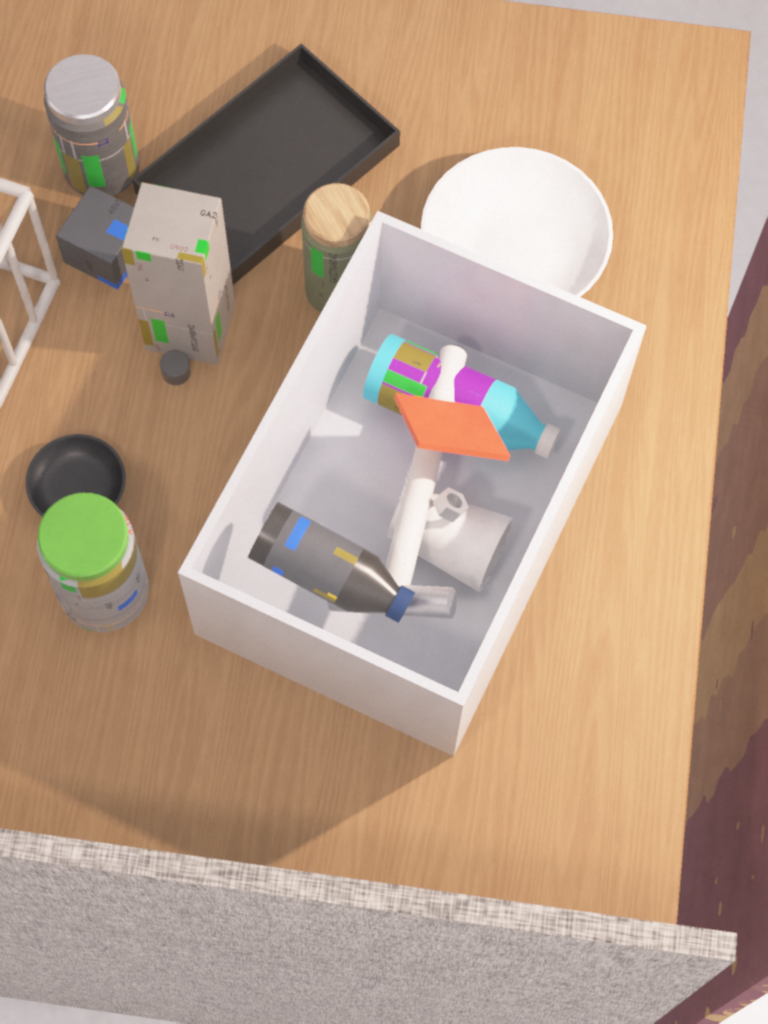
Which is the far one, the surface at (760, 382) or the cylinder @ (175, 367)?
surface at (760, 382)
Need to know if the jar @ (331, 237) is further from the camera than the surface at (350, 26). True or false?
false
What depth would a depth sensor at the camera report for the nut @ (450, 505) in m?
1.68
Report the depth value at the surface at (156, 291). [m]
1.71
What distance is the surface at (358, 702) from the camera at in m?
1.68
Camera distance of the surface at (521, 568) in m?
1.58
